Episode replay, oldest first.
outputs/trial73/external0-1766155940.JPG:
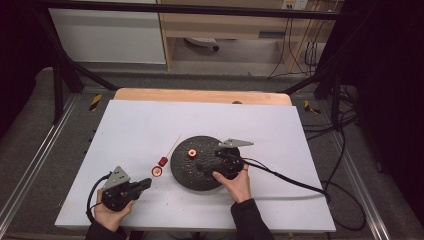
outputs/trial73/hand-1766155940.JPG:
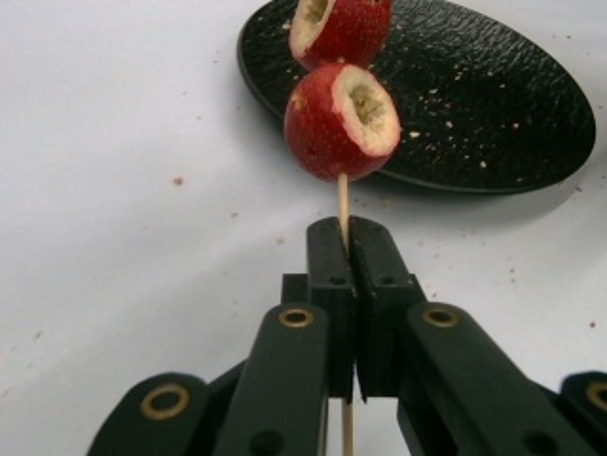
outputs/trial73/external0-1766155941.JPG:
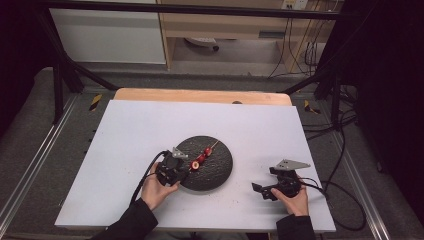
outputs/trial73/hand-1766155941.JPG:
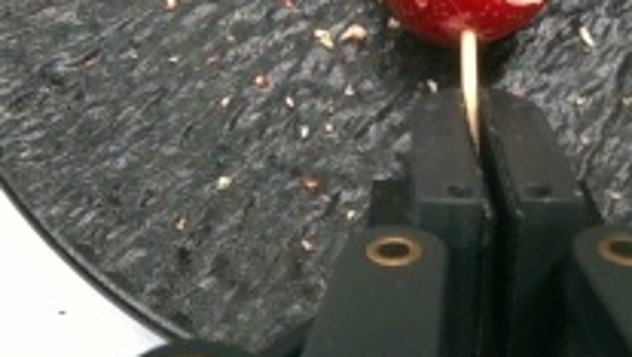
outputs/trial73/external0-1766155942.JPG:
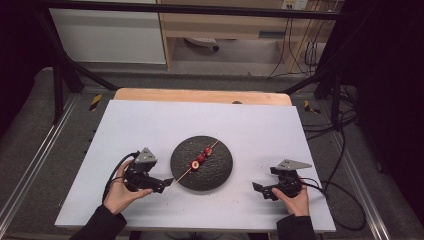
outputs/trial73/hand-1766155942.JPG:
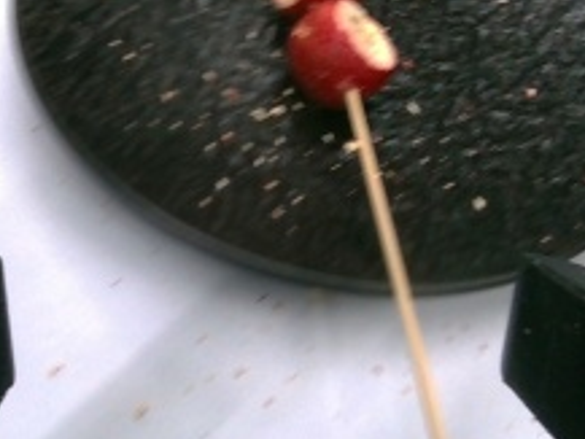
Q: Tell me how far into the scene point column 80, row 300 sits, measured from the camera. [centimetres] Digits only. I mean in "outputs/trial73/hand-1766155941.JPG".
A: 12.5
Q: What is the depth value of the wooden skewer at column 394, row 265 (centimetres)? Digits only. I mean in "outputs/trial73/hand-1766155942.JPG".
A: 14.9
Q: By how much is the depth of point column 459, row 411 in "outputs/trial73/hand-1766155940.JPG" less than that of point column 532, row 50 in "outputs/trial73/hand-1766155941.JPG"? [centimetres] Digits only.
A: 6.8
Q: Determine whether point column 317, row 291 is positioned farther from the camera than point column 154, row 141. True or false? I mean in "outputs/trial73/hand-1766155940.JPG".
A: False
